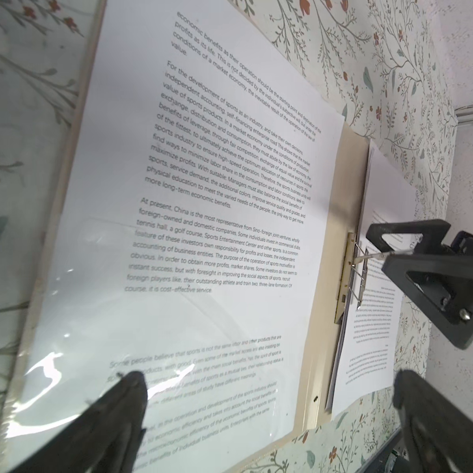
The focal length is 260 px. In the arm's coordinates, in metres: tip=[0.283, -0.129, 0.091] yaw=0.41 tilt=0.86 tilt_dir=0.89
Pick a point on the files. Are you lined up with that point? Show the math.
Files: at (205, 196)
Spot straight below the gripper: (163, 315)
Error right in the image ≈ 0.029 m
Error up in the image ≈ 0.065 m
Image right, in the arm's axes = (cos(yaw), sin(yaw)) = (cos(0.41), sin(0.41)) = (0.917, 0.399)
Image up, in the arm's axes = (-sin(yaw), cos(yaw)) = (-0.399, 0.917)
Move = error right × image right + error up × image up = 0.029 × (0.917, 0.399) + 0.065 × (-0.399, 0.917) = (0.001, 0.071) m
Target = tip + move = (0.283, -0.129) + (0.001, 0.071) = (0.284, -0.058) m
Length of the move = √(0.001² + 0.071²) = 0.071 m
Lined up (within 0.02 m)? 0.071 ≥ 0.02, so no
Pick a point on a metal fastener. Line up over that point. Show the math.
Metal fastener: at (351, 278)
Spot straight below the gripper: (163, 315)
Error right in the image ≈ 0.220 m
Error up in the image ≈ -0.023 m (measured parallel to the ground, though from here the point appears above the landing spot)
Image right, in the arm's axes = (cos(yaw), sin(yaw)) = (cos(0.41), sin(0.41)) = (0.917, 0.399)
Image up, in the arm's axes = (-sin(yaw), cos(yaw)) = (-0.399, 0.917)
Move = error right × image right + error up × image up = 0.220 × (0.917, 0.399) + (-0.023) × (-0.399, 0.917) = (0.211, 0.067) m
Target = tip + move = (0.283, -0.129) + (0.211, 0.067) = (0.494, -0.062) m
Length of the move = √(0.211² + 0.067²) = 0.221 m
Lined up before the move (within 0.02 m)? 0.221 ≥ 0.02, so no
